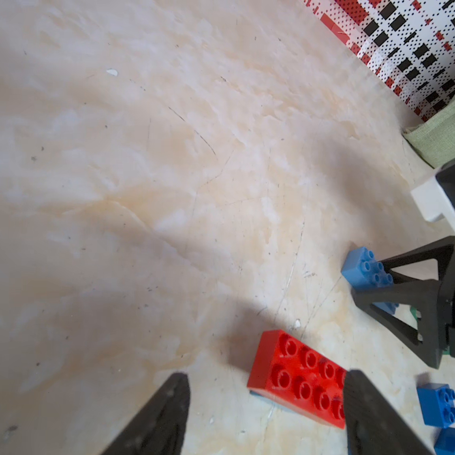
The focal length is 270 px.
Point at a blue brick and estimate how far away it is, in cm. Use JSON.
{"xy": [436, 395], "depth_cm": 26.2}
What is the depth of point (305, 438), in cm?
18.6
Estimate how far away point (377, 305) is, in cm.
25.1
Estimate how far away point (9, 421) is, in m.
0.110
